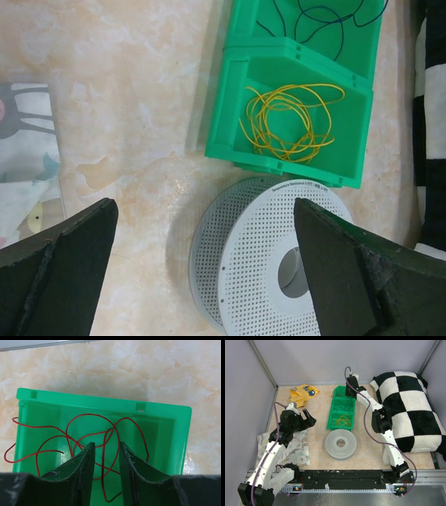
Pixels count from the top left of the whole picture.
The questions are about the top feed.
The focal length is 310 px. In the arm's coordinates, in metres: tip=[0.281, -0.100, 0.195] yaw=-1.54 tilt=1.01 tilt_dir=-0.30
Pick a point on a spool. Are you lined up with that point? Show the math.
Spool: pixel (254, 257)
Where the gripper would land if lowered straight down: (119, 190)
Gap right in the image: about 0.117 m
Gap up in the image: about -0.064 m
Image right, in the arm's axes = (cos(yaw), sin(yaw)) = (cos(-1.54), sin(-1.54)) = (0.031, -1.000)
Image up, in the arm's axes = (-sin(yaw), cos(yaw)) = (1.000, 0.031)
Move = gap right * image right + gap up * image up = 0.117 * (0.031, -1.000) + (-0.064) * (1.000, 0.031) = (-0.060, -0.119) m
New position = tip + move = (0.281, -0.100) + (-0.060, -0.119) = (0.221, -0.219) m
Distance to move = sqrt((-0.060)^2 + (-0.119)^2) = 0.133 m
Lined up (within 0.02 m)? 0.133 >= 0.02, so no
